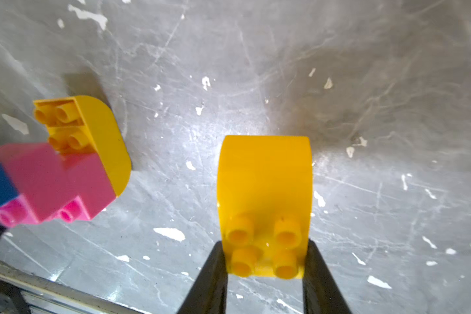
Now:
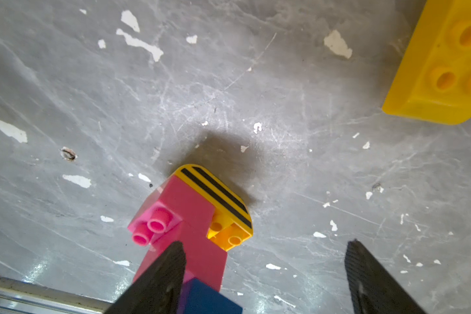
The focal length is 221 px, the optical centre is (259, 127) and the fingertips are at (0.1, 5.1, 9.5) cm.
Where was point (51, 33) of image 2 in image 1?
[25, 23]
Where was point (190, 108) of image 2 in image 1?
[141, 73]
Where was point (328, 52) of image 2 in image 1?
out of view
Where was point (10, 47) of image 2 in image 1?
[2, 44]
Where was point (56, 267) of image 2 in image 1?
[73, 265]
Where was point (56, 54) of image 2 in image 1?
[32, 43]
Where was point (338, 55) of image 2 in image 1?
out of view
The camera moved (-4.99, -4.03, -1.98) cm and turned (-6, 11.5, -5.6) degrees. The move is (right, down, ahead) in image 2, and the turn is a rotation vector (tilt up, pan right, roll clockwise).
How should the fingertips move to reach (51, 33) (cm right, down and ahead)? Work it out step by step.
Match in image 1: (25, 23)
Lens distortion: small
With the camera's turn undone = (25, 23) rotated by (6, -11.5, 5.6) degrees = (-105, -80)
Parallax in x = -105 - 51 = -156 px
Pixels from centre = -105 - 259 = -364 px
Depth = (focal length × move right - pixels from centre × move ahead) / parallax = (221 × (-4.99) - (-364) × (-1.98)) / (-156) = (-1102.79 - 720.72) / (-156) = -1823.51 / (-156) = 11.7 cm
Right of the camera ≈ -11.1 cm
Down from the camera ≈ -4.6 cm
From the fingertips = (right, down, depth) - fingertips = (-11.1, -4.6, 11.7) - (0.1, 5.1, 9.5) = (-11.2, -9.7, 2.2) cm
Would closing now pinch that exact spot? no
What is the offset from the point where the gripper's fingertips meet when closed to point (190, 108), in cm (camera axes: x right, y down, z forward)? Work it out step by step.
Match in image 1: (141, 73)
Lens distortion: small
With the camera's turn undone = (141, 73) rotated by (6, -11.5, 5.6) degrees = (79, 22)
Parallax in x = 79 - 190 = -111 px
Pixels from centre = 79 - 259 = -180 px
Depth = (focal length × move right - pixels from centre × move ahead) / parallax = (221 × (-4.99) - (-180) × (-1.98)) / (-111) = (-1102.79 - 356.4) / (-111) = -1459.19 / (-111) = 13.1 cm
Right of the camera = (x - centre x) × depth / focal length = (190 - 259) × 13.1 / 221 = -4.1 cm
Down from the camera = (y - centre y) × depth / focal length = (108 - 127) × 13.1 / 221 = -1.1 cm
From the fingertips = (right, down, depth) - fingertips = (-4.1, -1.1, 13.1) - (0.1, 5.1, 9.5) = (-4.2, -6.2, 3.6) cm
Would closing now pinch that exact spot? no
